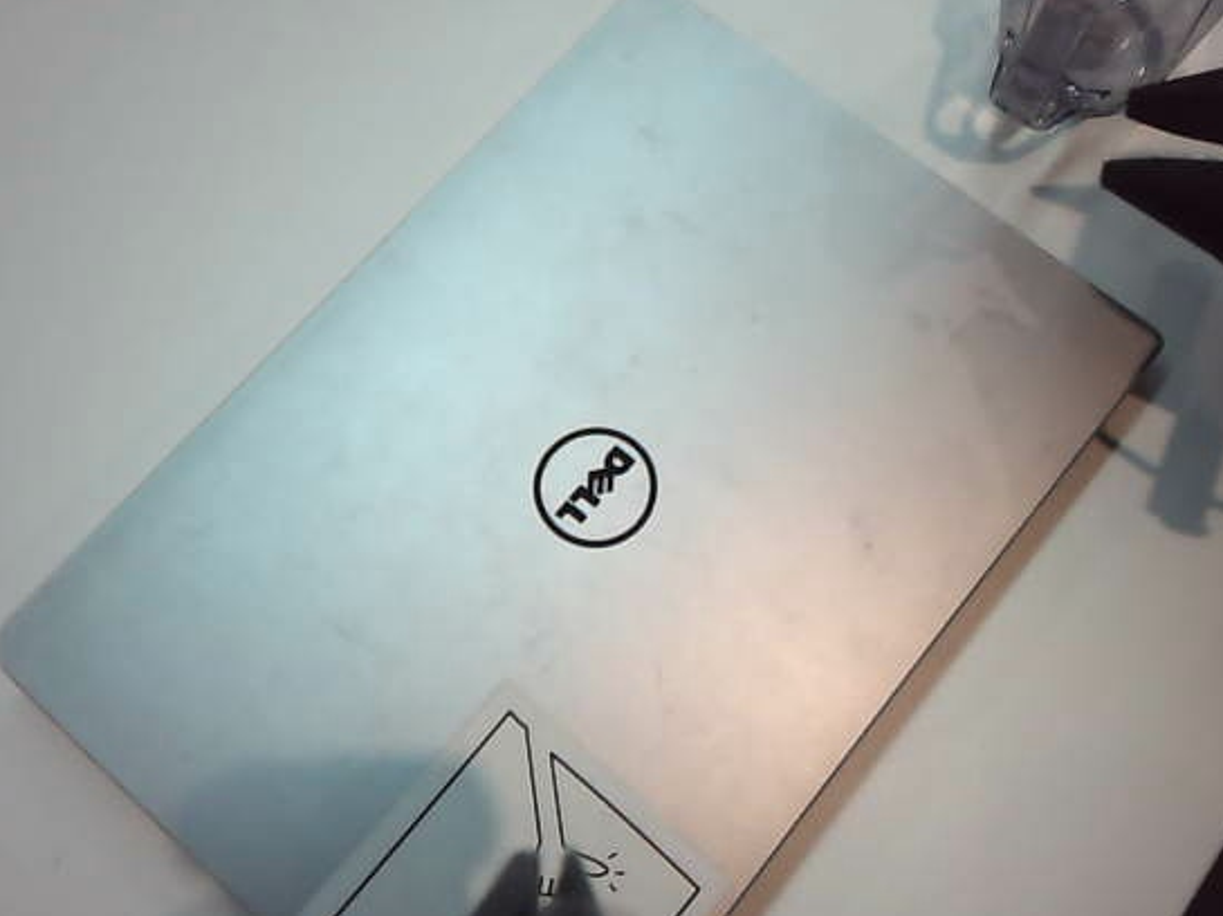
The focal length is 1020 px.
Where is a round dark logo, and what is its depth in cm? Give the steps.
Location: (593, 474)
Endpoints: (535, 487), (656, 487)
Size in pixels = 656 - 535 = 121 px
Actual size ≈ 3.9 cm
Distance = focal length · actual size / size in pixels = 1020 · 3.9 / 121 = 32.9 cm
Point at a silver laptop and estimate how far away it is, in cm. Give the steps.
Location: (564, 548)
Endpoints: (245, 901), (939, 180)
Size in pixels = √((939 - 245)² + (901 - 180)²) = 1001 px
Actual size ≈ 32.1 cm
Distance = focal length · actual size / size in pixels = 1020 · 32.1 / 1001 = 32.7 cm
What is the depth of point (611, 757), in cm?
30.8
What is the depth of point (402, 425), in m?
0.335
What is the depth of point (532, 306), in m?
0.345
